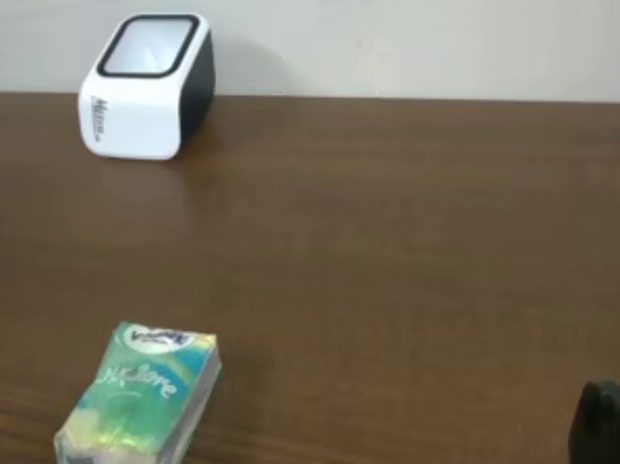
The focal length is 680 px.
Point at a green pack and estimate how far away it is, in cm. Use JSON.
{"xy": [121, 438], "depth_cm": 27.6}
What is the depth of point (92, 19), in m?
0.67
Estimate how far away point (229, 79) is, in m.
0.66
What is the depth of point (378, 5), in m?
0.59
